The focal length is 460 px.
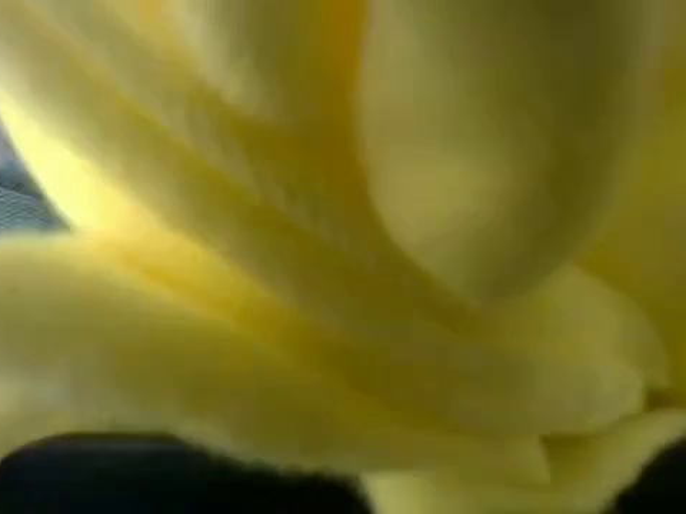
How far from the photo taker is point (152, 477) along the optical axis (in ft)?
0.12

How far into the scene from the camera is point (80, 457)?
3.5cm

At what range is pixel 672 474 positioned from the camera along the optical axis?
3.4 cm

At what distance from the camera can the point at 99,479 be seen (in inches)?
1.39

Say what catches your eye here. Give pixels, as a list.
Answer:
- yellow folds [382,244]

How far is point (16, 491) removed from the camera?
0.118ft

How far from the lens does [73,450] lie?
0.04 metres

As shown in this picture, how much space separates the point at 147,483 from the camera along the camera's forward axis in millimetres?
35
